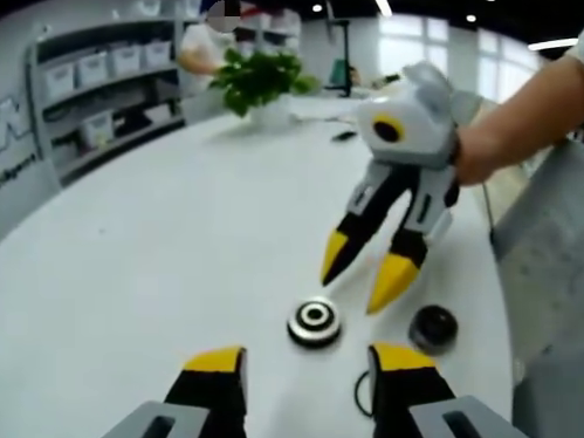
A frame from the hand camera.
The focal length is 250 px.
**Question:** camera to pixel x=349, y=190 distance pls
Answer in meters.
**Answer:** Approx. 0.40 meters.

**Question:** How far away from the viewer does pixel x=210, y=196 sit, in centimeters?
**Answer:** Approx. 42 centimeters.

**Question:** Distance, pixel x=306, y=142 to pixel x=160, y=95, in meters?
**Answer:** Approx. 2.49 meters.

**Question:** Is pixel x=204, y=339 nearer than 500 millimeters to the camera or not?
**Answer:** Yep.

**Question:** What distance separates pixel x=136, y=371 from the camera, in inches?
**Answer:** Approx. 6 inches.

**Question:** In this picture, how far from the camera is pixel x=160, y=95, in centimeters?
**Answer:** Approx. 225 centimeters.

